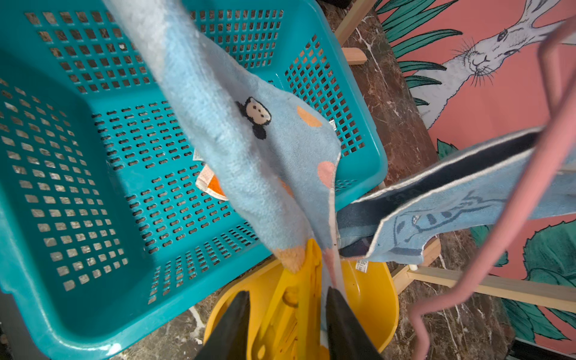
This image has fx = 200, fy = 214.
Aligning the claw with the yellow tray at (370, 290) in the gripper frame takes 13.1cm right and 18.7cm down.
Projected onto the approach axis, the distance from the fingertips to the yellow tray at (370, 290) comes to 15.0cm.
